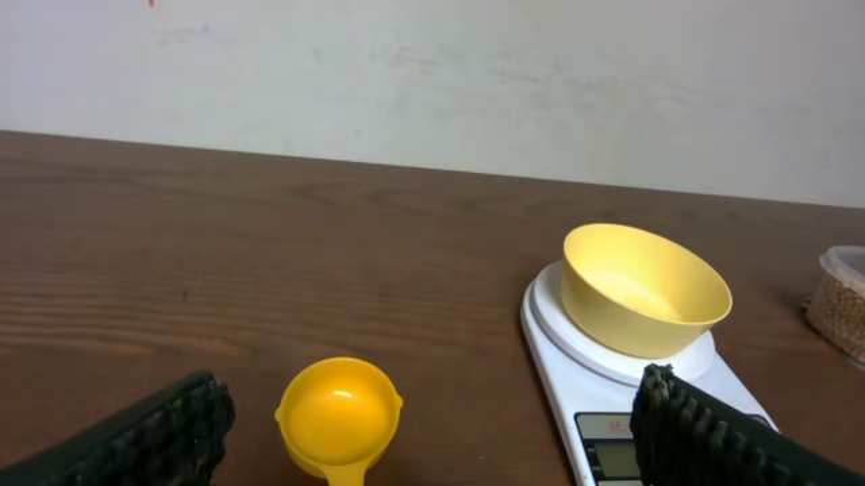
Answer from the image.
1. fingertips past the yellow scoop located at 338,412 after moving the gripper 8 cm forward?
No.
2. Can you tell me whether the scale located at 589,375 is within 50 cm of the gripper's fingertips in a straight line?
Yes.
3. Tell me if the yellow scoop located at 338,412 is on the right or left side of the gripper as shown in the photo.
Left.
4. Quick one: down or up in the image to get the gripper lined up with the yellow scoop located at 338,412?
Down.
